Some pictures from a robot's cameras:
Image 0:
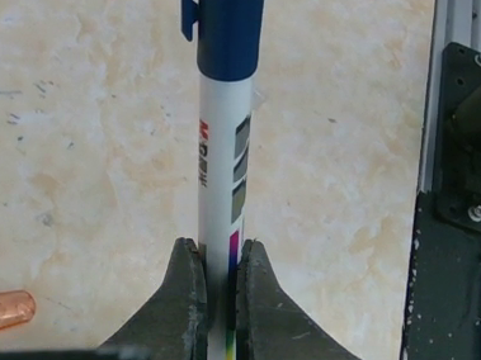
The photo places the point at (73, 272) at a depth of 35.0 cm.
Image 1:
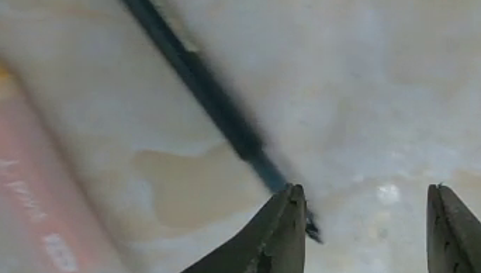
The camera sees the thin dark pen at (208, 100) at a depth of 19.8 cm.
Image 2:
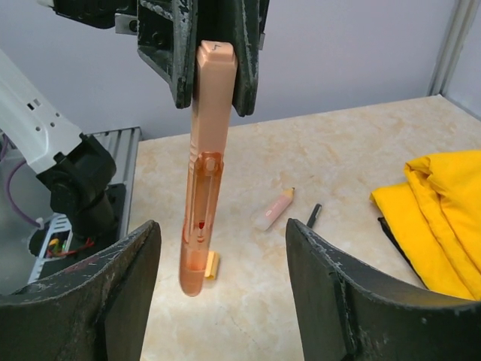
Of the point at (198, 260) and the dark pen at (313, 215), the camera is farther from the dark pen at (313, 215).
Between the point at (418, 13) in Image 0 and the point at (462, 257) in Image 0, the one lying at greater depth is the point at (418, 13) in Image 0.
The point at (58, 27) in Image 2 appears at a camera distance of 59.9 cm.
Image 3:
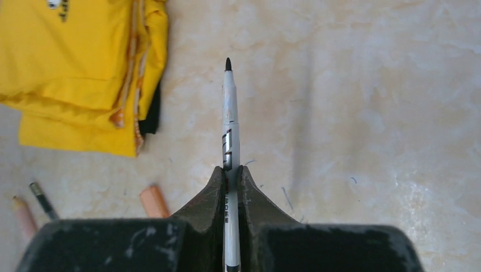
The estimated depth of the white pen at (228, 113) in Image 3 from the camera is 13.4 cm.
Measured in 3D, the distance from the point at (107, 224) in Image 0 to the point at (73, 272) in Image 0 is 3.9 cm.
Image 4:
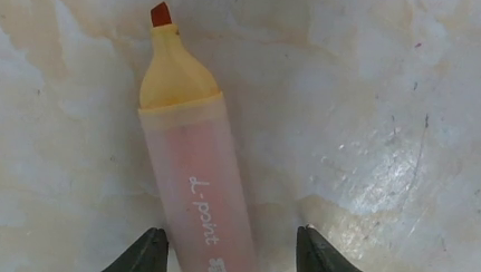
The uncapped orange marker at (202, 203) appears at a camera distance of 13.4 cm.
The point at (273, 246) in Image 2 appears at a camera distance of 45.9 cm.
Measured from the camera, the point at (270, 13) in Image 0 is 50.2 cm away.
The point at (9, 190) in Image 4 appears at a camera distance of 14.7 cm.
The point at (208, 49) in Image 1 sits 20.0 cm from the camera.
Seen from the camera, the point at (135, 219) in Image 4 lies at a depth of 14.9 cm.
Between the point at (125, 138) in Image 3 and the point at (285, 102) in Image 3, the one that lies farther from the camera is the point at (125, 138) in Image 3.
